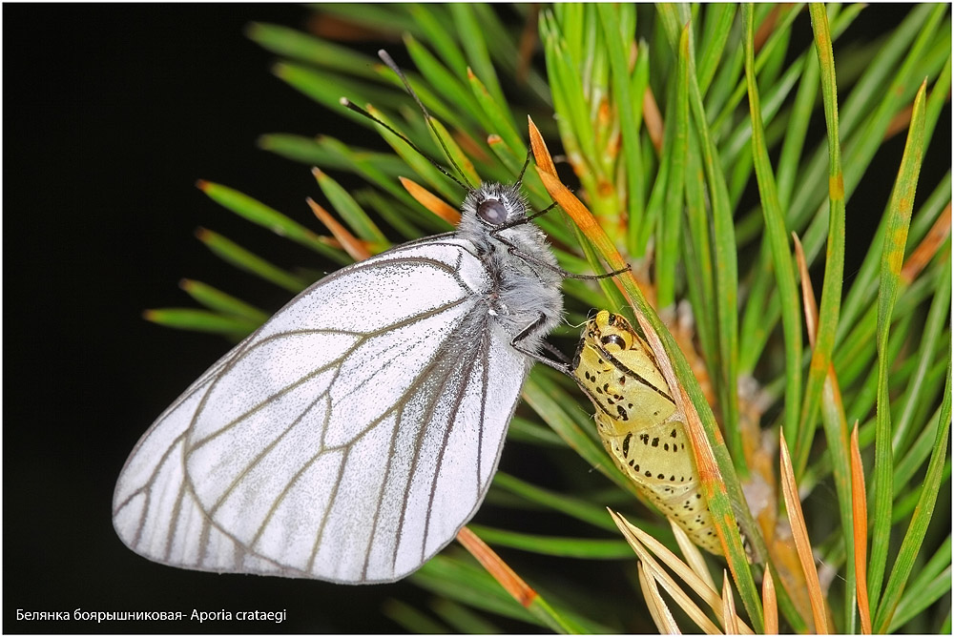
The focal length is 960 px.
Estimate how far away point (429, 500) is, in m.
0.080
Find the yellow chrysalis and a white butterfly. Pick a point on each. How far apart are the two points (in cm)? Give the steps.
Yellow chrysalis: at (643, 422), depth ≈ 6.6 cm
White butterfly: at (353, 412), depth ≈ 8.2 cm
Gap in the image plane ≈ 2.2 cm
Depth gap = 8.2 − 6.6 = 1.6 cm
Total distance = √(gap in the image plane² + depth gap²) = √(2.2² + 1.6²) = 2.7 cm
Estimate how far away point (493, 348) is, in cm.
8.4
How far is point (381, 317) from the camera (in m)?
0.082
